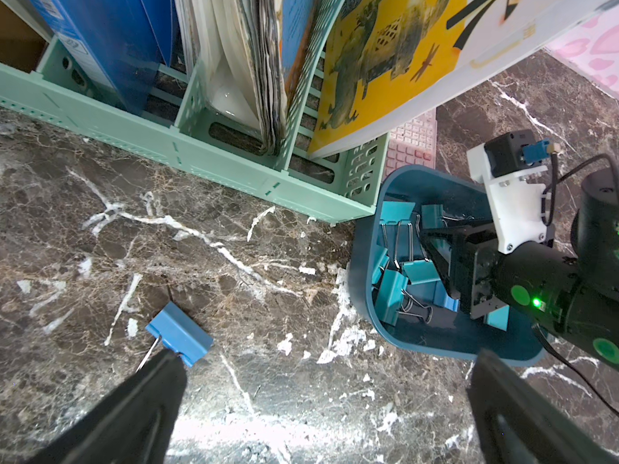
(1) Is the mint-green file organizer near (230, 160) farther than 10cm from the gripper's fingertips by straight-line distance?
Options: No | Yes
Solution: Yes
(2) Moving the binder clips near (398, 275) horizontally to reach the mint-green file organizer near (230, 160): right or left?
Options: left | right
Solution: left
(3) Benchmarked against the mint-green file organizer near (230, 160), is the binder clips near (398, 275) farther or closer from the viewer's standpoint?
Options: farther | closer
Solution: farther
